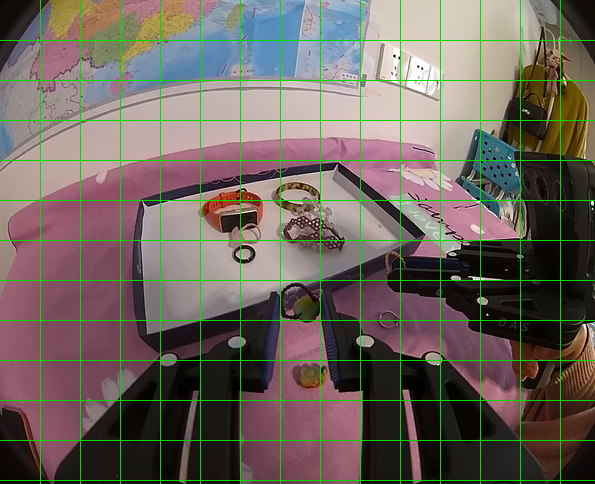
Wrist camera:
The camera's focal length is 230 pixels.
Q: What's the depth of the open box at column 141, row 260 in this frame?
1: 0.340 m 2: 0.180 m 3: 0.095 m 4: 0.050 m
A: 2
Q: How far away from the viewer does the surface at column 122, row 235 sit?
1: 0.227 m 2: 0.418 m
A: 1
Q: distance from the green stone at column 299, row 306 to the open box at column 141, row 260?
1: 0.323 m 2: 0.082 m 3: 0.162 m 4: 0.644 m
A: 3
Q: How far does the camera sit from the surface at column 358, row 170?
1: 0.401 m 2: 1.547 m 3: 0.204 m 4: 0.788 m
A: 1
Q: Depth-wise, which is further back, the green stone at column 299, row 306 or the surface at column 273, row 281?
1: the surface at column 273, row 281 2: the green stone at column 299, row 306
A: 1
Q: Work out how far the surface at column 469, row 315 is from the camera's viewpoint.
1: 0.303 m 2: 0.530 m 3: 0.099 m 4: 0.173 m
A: 3
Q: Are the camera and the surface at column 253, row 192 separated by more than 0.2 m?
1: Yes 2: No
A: 1
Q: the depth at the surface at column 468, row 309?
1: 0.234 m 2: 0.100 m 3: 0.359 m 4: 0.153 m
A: 2
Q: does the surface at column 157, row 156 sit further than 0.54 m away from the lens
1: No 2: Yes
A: 1
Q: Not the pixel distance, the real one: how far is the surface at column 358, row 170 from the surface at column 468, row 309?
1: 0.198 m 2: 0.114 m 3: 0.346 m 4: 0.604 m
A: 3
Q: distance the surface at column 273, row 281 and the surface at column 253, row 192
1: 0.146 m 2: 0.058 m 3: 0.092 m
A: 1
